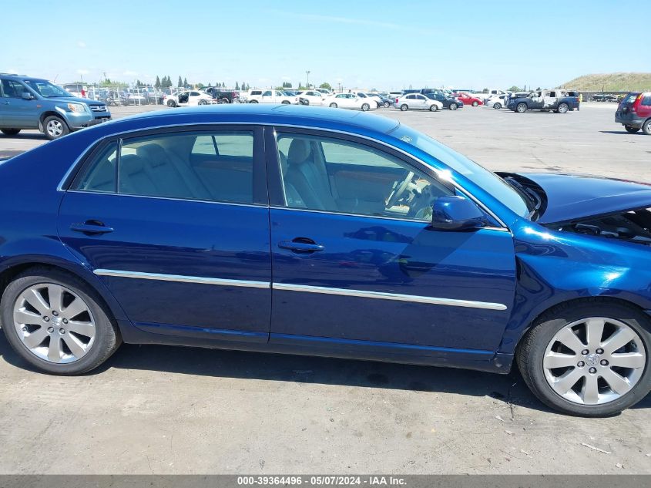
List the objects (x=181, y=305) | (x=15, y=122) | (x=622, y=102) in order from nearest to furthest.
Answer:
1. (x=181, y=305)
2. (x=15, y=122)
3. (x=622, y=102)

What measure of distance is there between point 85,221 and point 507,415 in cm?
272

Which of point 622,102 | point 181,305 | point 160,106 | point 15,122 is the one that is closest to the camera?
point 181,305

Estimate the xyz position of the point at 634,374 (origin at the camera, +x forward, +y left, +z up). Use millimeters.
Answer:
(2916, -1732, -730)

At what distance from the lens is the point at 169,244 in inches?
118

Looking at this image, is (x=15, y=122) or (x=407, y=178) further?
(x=15, y=122)

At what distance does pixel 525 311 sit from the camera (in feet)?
9.37

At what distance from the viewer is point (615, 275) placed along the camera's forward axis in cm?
275

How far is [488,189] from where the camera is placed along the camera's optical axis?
312cm

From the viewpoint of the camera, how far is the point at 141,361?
3.57m

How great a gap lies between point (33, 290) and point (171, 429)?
1.26 m

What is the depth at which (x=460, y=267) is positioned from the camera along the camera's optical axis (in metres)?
2.82

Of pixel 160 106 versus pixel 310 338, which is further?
pixel 160 106

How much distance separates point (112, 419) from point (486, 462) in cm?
204

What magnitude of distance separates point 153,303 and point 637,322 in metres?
2.75

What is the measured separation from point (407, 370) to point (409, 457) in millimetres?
878

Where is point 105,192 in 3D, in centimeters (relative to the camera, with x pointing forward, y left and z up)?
(314, 133, 31)

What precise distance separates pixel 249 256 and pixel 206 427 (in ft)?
3.20

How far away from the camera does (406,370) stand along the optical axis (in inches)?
138

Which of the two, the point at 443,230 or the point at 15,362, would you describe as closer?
the point at 443,230

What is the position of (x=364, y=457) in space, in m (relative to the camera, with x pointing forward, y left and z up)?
(2.66, -0.20, -1.09)

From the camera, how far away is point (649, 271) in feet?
9.05

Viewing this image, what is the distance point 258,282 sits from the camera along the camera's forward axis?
9.70 ft
